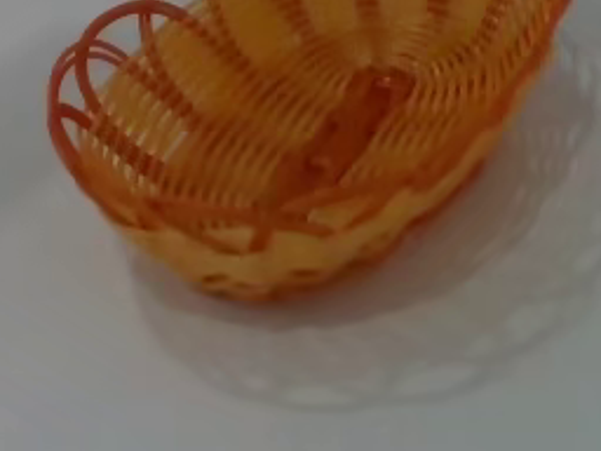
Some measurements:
**Work out whether point 559,55 or point 137,442 is the more distant one.**
point 559,55

**Find the depth of point 456,193. In centimetres, please.**
38.5 centimeters

**What's the depth of point 217,156 in this frame, in centimetres?**
39.5 centimeters

**Depth check: is point 590,214 in front of point 599,402 from the camera's point of view? Reply YES or NO.**
NO

**Estimate depth: point 198,144. In centimetres, please.**
39.9 centimeters

**What is the distance between point 590,214 and point 456,193, measured point to point, in centimetres?**
3.6 centimeters

